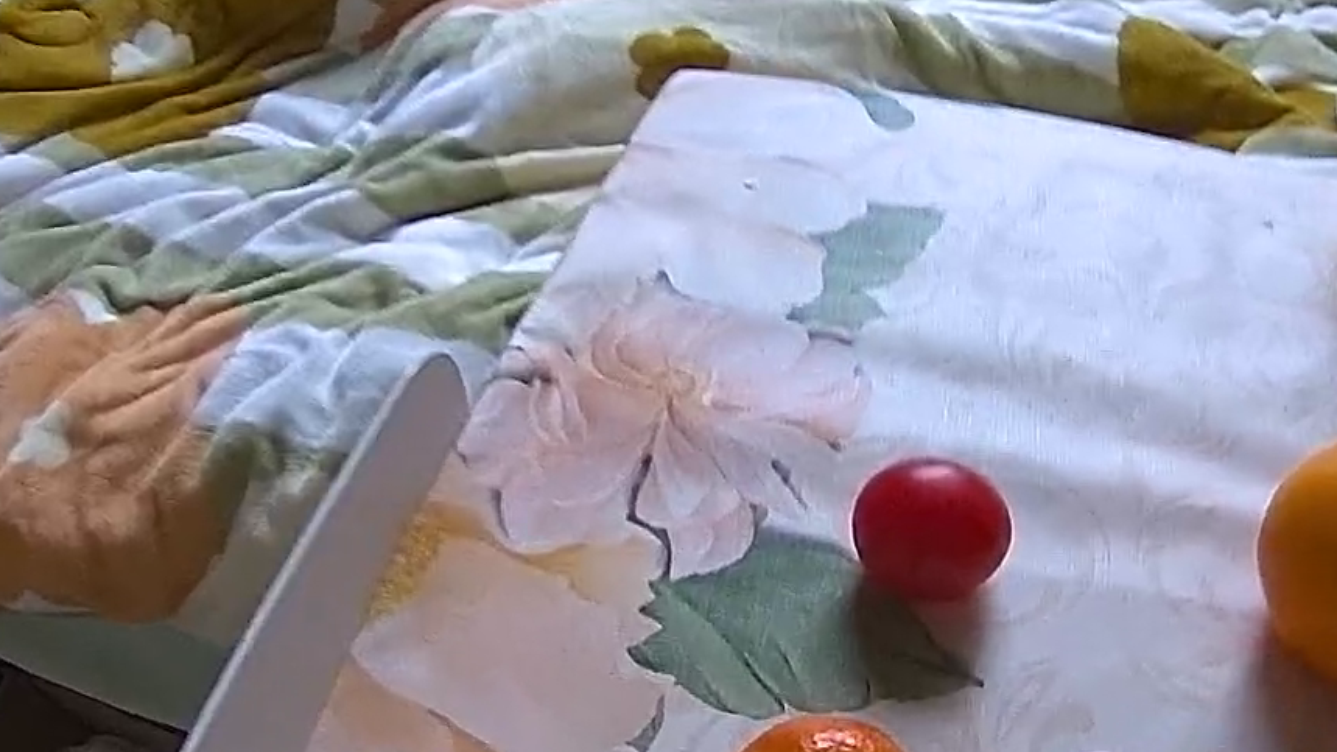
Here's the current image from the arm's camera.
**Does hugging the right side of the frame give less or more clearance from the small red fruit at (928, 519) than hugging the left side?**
less

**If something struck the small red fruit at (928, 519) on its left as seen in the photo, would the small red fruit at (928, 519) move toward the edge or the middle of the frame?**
the edge

